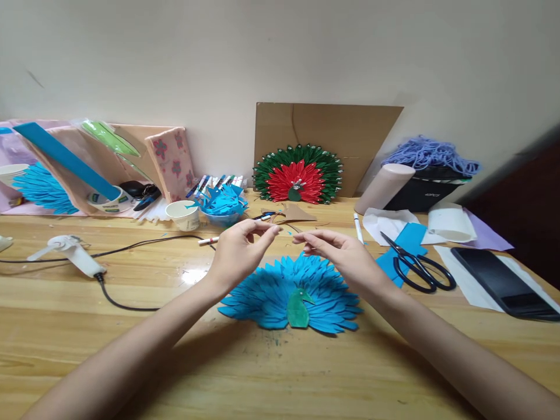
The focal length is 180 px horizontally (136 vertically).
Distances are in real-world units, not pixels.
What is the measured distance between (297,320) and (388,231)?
1.109ft

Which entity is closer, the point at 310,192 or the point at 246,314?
the point at 246,314

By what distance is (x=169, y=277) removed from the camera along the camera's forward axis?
315 millimetres

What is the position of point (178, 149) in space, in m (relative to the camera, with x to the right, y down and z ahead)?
(-0.242, -0.190, 0.403)

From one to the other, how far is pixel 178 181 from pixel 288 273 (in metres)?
0.368

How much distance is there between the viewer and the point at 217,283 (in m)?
0.194

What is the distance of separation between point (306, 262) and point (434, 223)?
14.24 inches

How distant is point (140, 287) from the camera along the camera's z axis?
29.4cm

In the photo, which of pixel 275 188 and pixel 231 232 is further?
pixel 275 188

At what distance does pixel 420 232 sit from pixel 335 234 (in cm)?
33.8

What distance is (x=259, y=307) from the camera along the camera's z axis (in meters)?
0.288

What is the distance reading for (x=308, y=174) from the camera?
0.507m

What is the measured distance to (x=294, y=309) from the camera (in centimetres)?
29.4

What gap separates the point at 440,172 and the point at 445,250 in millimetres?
228

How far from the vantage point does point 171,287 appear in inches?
11.83

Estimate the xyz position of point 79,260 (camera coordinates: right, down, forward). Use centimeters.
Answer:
(-34.9, 11.7, 27.8)

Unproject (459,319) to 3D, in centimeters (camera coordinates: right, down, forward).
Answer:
(27.5, 22.6, 33.9)

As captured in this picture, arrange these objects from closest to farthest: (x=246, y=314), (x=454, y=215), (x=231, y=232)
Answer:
(x=231, y=232), (x=246, y=314), (x=454, y=215)

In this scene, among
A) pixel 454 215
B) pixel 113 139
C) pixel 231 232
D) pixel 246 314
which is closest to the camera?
pixel 231 232

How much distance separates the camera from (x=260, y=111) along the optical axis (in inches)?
15.88

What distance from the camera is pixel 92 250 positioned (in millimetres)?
335

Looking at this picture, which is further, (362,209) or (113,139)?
(362,209)

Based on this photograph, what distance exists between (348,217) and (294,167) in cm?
22.1
